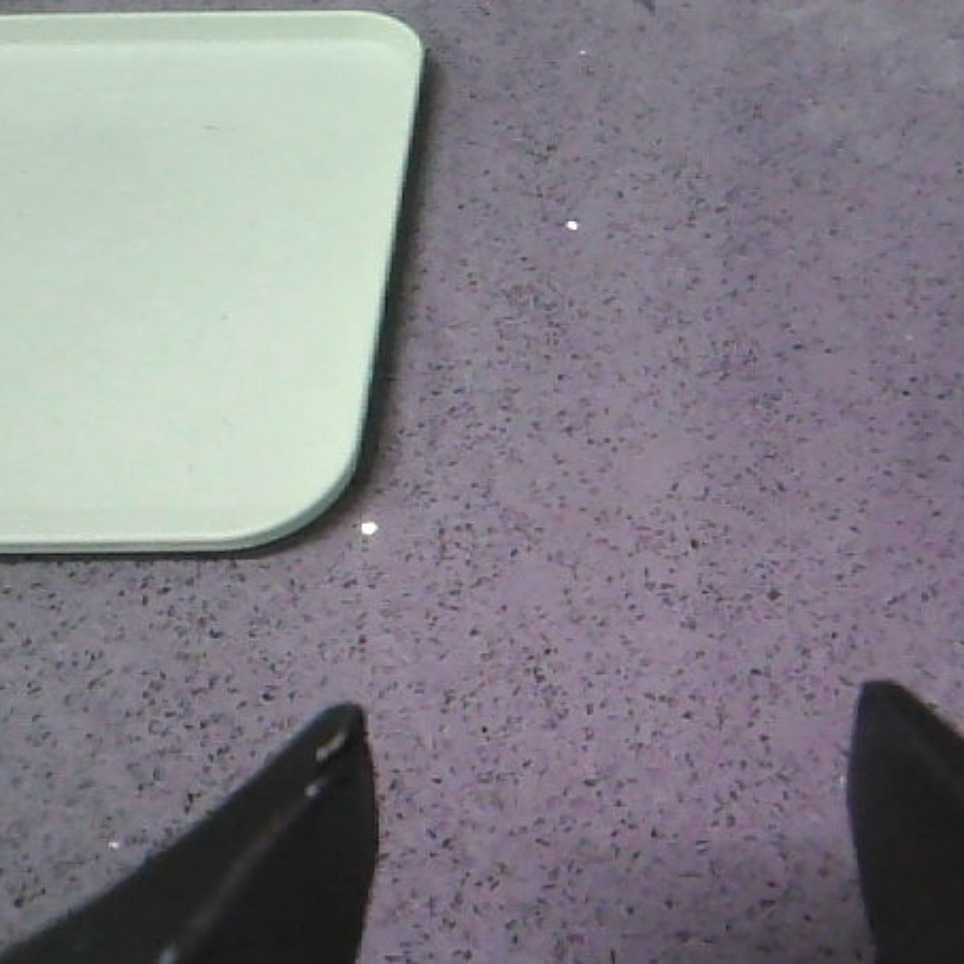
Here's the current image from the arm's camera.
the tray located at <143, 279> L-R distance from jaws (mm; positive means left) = 164
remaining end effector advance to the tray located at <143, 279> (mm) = 266
